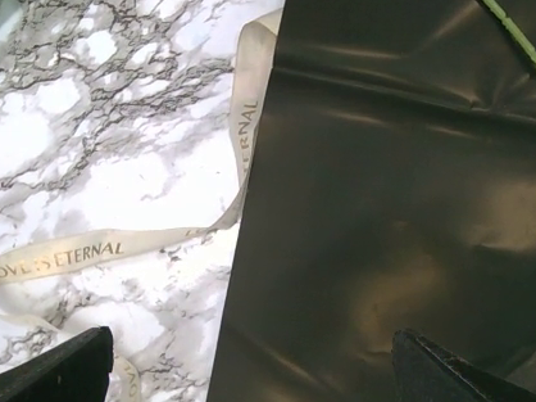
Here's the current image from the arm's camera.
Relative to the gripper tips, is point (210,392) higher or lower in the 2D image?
Lower.

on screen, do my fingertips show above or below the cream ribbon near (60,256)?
Below.

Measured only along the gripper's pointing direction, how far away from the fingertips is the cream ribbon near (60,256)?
162mm.

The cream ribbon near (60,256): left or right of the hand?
Left.

